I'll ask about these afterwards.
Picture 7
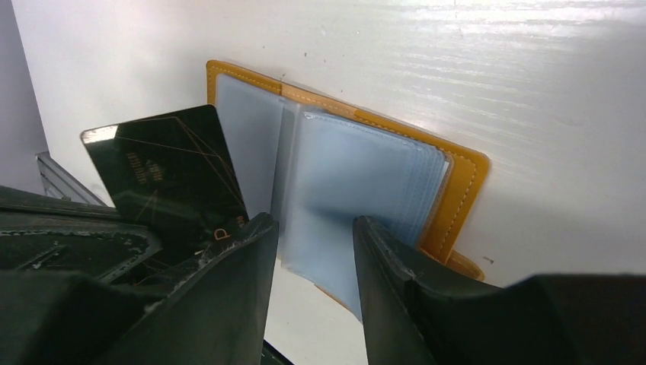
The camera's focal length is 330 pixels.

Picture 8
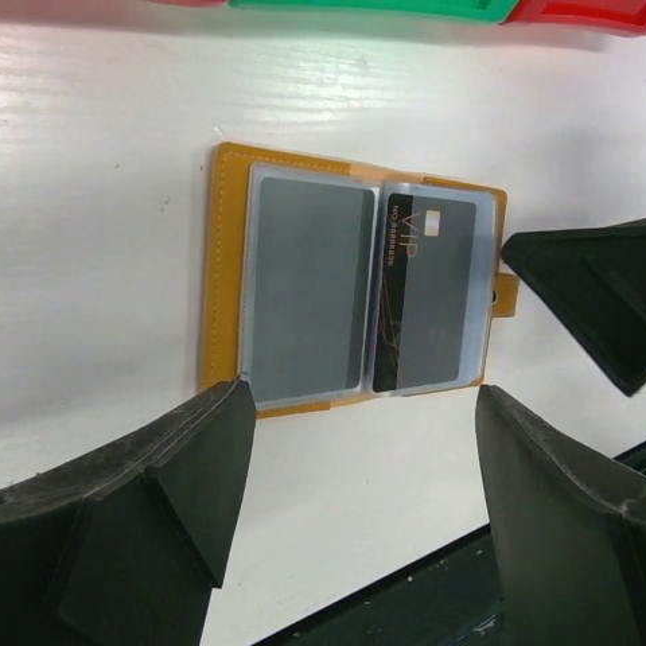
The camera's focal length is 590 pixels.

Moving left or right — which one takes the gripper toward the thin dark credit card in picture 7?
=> left
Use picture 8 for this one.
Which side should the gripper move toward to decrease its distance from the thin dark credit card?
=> right
